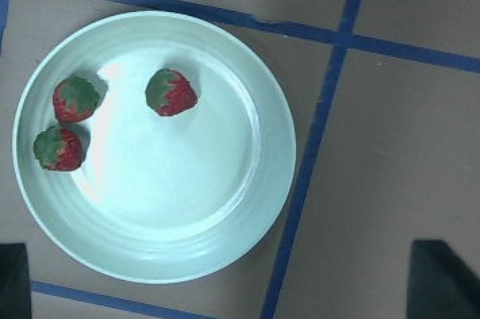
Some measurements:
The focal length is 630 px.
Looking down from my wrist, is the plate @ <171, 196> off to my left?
Yes.

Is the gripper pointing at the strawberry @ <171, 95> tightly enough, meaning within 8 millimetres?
No.

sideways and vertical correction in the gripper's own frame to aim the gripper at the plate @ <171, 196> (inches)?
The gripper should go 0.7 inches left and 3.6 inches down.

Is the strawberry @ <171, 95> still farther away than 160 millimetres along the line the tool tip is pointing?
Yes.

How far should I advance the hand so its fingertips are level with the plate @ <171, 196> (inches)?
About 11.5 inches, forward only.

